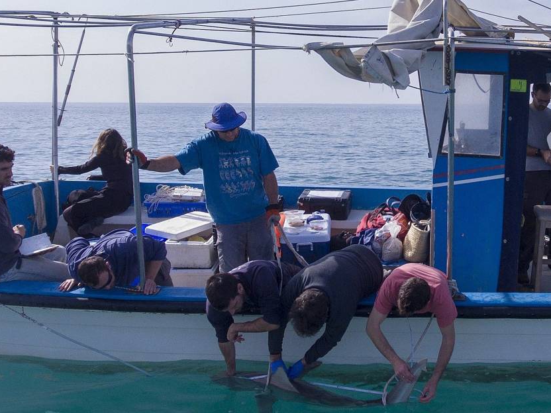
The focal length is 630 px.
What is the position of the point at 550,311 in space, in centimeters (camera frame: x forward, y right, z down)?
(434, 191, 73)

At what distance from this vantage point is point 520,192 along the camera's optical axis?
4.77 metres

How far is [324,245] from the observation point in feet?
18.4

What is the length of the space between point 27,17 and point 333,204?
328 centimetres

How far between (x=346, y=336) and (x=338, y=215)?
209cm

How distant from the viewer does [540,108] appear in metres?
5.31

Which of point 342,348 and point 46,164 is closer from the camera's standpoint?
point 342,348

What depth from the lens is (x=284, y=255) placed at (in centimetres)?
547

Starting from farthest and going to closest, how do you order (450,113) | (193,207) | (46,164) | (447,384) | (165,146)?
(165,146) → (46,164) → (193,207) → (447,384) → (450,113)

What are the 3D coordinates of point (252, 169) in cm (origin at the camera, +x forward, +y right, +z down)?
(490, -18, -29)

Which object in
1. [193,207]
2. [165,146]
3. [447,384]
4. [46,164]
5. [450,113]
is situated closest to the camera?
[450,113]

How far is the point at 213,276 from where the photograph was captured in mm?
4023

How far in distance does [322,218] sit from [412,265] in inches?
72.3

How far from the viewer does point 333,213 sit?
651 centimetres

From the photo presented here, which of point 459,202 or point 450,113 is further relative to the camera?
point 459,202

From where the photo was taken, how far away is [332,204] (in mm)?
6504

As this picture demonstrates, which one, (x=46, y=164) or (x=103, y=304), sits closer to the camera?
(x=103, y=304)

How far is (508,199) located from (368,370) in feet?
5.49

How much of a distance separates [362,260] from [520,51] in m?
1.93

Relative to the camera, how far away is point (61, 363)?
16.6 feet

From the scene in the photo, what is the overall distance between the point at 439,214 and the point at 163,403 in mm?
2534

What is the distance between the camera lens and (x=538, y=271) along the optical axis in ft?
16.3

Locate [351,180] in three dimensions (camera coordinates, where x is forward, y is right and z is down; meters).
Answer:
(17.71, 2.13, -0.73)
